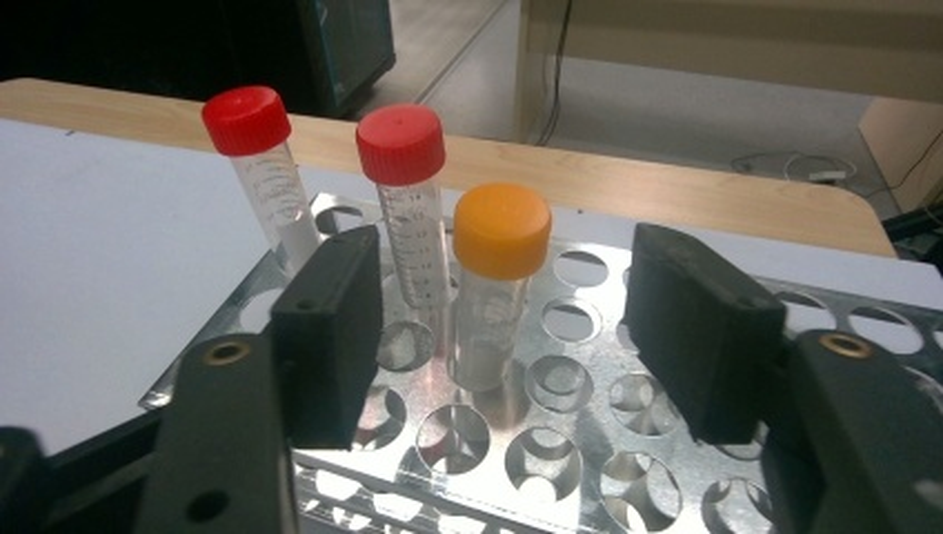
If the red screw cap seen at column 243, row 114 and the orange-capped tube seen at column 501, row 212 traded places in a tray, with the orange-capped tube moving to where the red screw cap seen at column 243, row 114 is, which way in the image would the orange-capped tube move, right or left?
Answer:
Left
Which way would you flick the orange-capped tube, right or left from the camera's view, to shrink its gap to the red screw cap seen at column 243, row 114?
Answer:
Left
